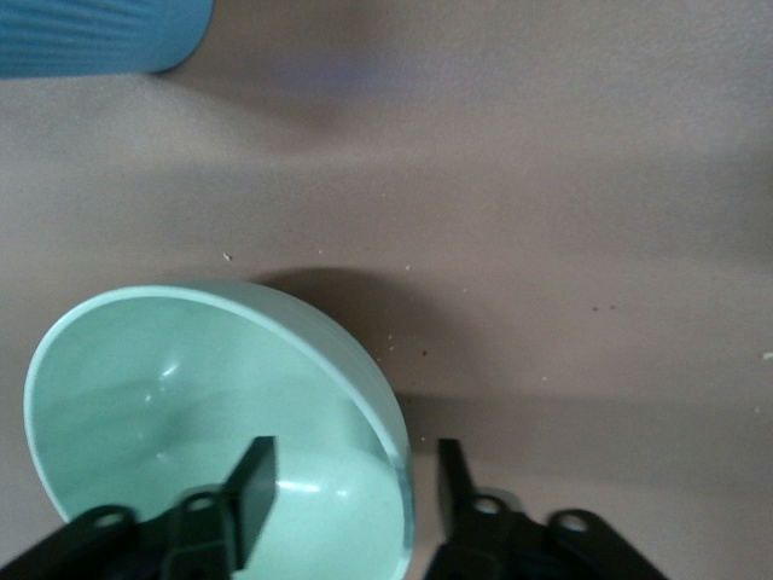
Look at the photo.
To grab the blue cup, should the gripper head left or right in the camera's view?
Left.
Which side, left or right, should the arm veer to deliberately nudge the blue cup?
Left.
